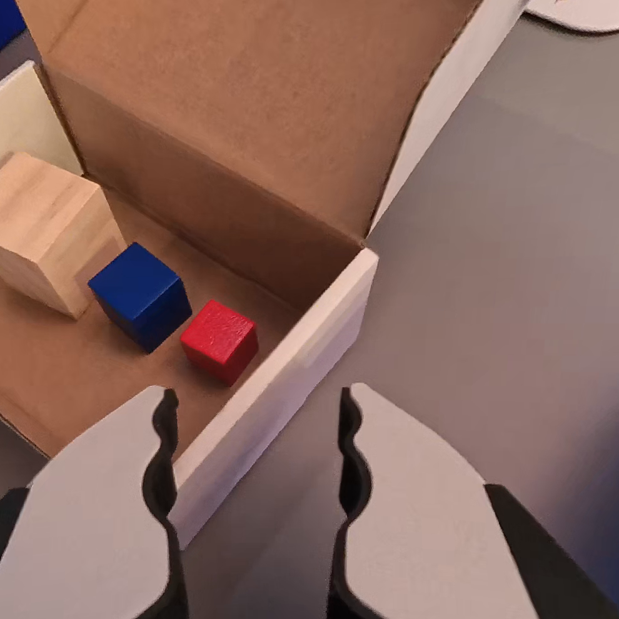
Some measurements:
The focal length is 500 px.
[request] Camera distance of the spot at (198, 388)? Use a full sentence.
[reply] The distance between the lens and the spot at (198, 388) is 190 mm.
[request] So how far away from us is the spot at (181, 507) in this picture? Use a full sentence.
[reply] From the viewpoint of this photo, the spot at (181, 507) is 130 mm away.
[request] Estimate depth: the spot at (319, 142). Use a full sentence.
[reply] The distance between the lens and the spot at (319, 142) is 174 mm.
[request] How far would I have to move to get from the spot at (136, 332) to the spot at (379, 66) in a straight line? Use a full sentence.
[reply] The vector from the spot at (136, 332) to the spot at (379, 66) has a length of 118 mm.
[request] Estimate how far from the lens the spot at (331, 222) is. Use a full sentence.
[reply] The spot at (331, 222) lies at roughly 164 mm from the camera.
